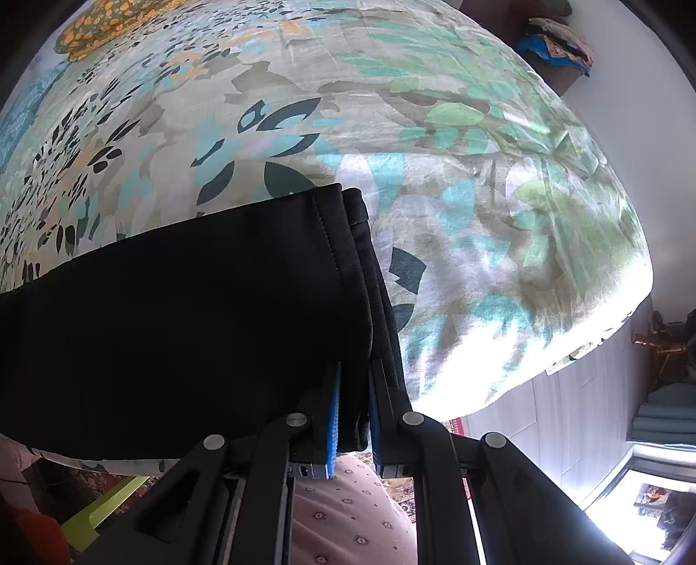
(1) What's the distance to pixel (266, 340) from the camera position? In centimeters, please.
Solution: 12.4
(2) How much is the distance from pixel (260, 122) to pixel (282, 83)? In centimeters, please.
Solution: 6.2
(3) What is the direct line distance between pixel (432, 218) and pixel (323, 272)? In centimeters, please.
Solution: 8.5
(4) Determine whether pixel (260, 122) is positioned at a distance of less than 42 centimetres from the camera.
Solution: yes
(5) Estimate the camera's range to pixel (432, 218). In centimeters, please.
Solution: 16.4
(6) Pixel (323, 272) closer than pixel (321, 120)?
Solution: yes
